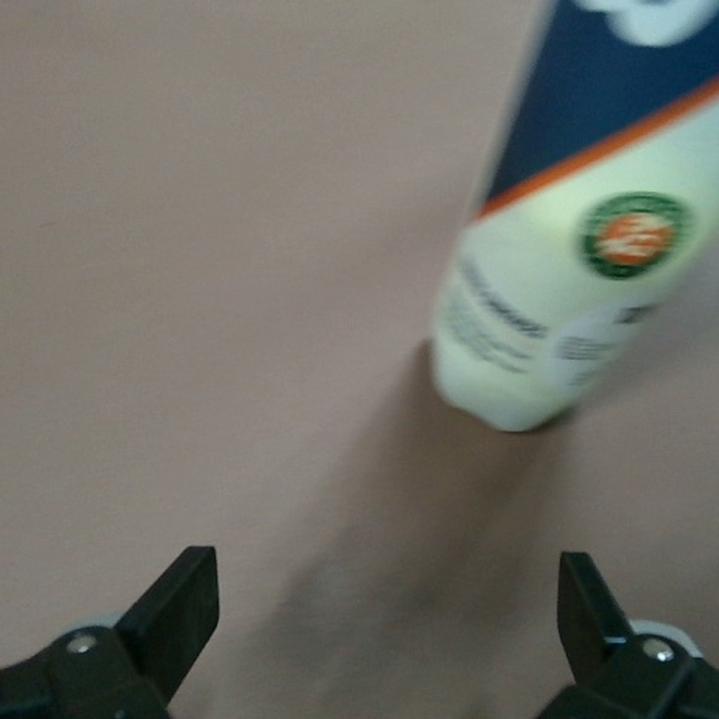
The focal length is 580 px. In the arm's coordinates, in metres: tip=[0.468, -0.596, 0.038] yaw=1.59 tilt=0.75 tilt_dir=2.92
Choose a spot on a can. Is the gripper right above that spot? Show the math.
Can: at (616, 225)
Going straight down, the gripper lands at: (370, 621)
Error right in the image: about 0.045 m
Error up in the image: about 0.070 m
Image right, in the arm's axes = (cos(yaw), sin(yaw)) = (cos(1.59), sin(1.59)) = (-0.019, 1.000)
Image up, in the arm's axes = (-sin(yaw), cos(yaw)) = (-1.000, -0.019)
Move = error right * image right + error up * image up = 0.045 * (-0.019, 1.000) + 0.070 * (-1.000, -0.019) = (-0.071, 0.044) m
New position = tip + move = (0.468, -0.596) + (-0.071, 0.044) = (0.397, -0.552) m
Length of the move = sqrt((-0.071)^2 + 0.044^2) = 0.084 m
Lined up (within 0.02 m)? 0.084 >= 0.02, so no
